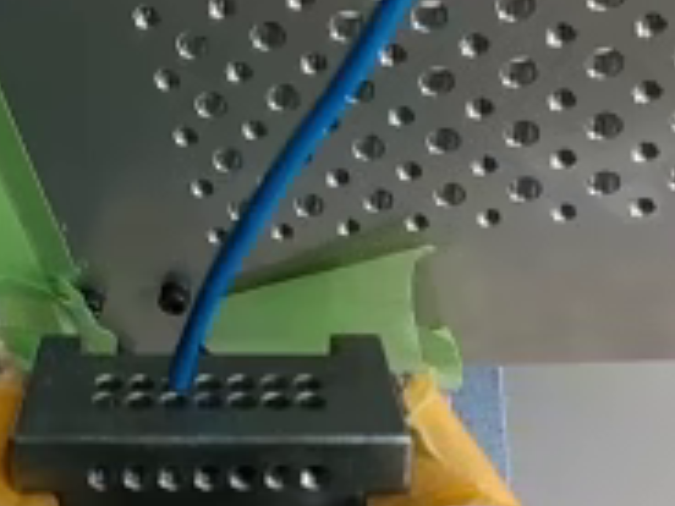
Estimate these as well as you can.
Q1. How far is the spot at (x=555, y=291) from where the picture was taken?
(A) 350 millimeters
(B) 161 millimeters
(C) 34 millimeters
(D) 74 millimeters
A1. (A)

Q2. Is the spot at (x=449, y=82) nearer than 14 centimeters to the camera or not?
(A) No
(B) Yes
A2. (A)

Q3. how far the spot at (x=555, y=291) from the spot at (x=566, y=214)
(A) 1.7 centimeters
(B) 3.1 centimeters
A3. (B)

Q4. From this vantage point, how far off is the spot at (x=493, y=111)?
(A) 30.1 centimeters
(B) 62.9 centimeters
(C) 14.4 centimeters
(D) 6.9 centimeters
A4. (A)

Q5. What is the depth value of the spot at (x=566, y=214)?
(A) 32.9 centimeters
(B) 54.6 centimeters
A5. (A)

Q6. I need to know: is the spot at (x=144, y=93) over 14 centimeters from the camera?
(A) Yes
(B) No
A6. (A)

